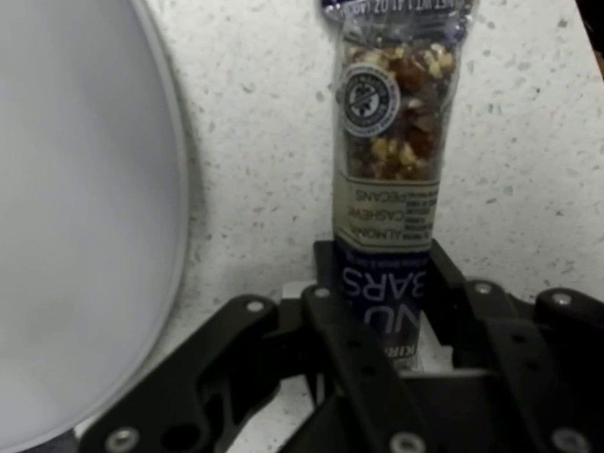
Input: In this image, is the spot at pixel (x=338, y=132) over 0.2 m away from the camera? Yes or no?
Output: No
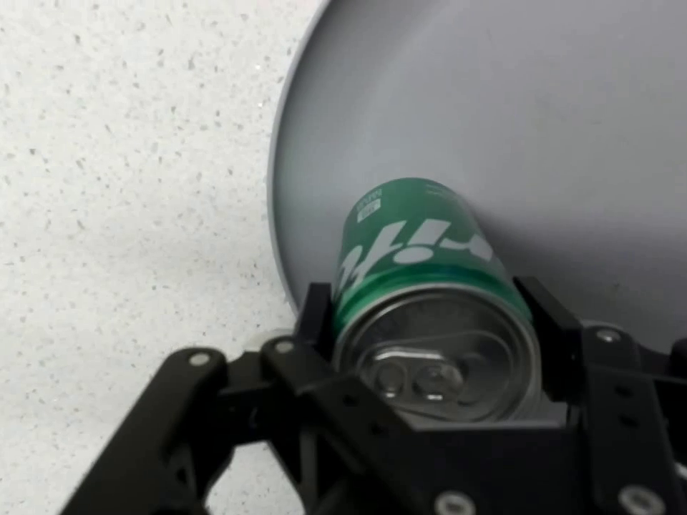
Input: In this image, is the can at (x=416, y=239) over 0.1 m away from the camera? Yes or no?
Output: Yes
